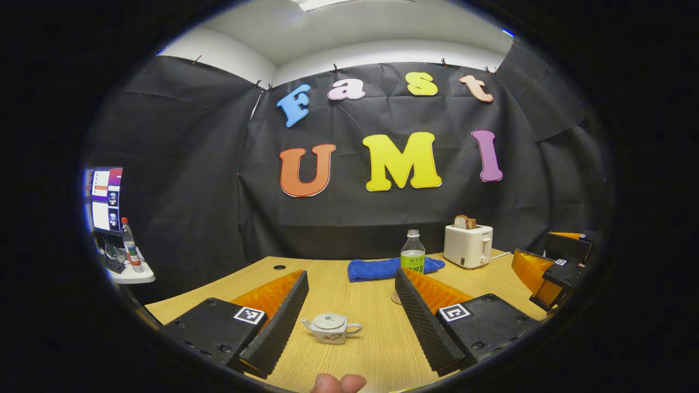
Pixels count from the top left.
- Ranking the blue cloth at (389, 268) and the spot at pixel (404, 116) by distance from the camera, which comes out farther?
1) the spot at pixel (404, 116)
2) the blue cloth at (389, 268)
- 1)
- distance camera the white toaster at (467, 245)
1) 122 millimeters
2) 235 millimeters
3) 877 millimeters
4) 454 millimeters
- 4)
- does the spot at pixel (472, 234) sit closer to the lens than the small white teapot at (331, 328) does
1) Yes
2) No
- 2)
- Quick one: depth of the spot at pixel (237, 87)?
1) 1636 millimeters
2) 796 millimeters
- 2)
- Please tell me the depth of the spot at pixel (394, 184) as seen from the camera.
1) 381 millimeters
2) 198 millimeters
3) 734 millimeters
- 3)
